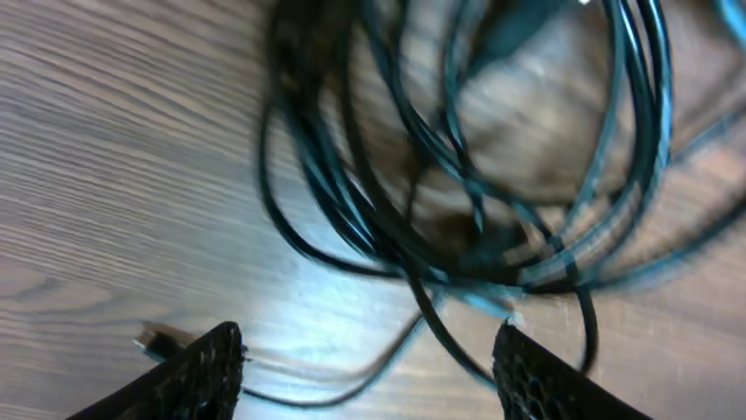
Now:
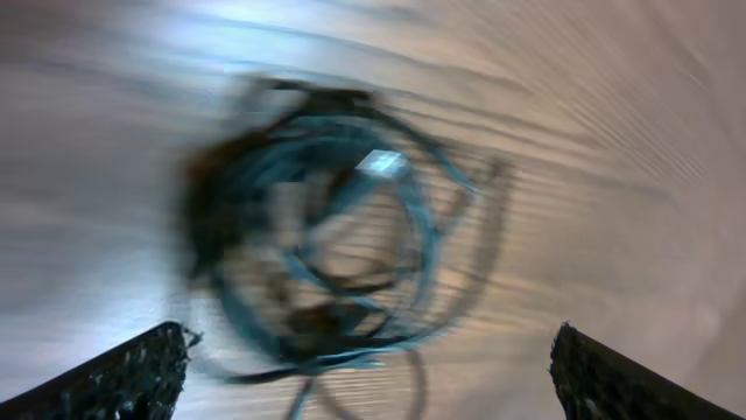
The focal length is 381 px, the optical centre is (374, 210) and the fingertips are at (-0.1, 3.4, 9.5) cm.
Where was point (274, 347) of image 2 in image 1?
[371, 235]
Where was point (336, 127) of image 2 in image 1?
out of view
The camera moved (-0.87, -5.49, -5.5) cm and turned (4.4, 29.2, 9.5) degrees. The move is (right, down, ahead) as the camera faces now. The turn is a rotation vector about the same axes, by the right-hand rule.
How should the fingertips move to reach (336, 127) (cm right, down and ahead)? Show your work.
Match in image 1: out of view, so can't triangulate
Depth ≈ 17.2 cm
Right of the camera = (x − centre x) × depth / focal length = (336 − 374) × 17.2 / 381 = -1.7 cm
Down from the camera = (y − centre y) × depth / focal length = (127 − 210) × 17.2 / 381 = -3.7 cm
Offset = (right, down, depth) − fingertips = (-1.7, -3.7, 17.2) − (-0.1, 3.4, 9.5) = (-1.6, -7.1, 7.7) cm
If I closed now, would that point be between the fingertips? no
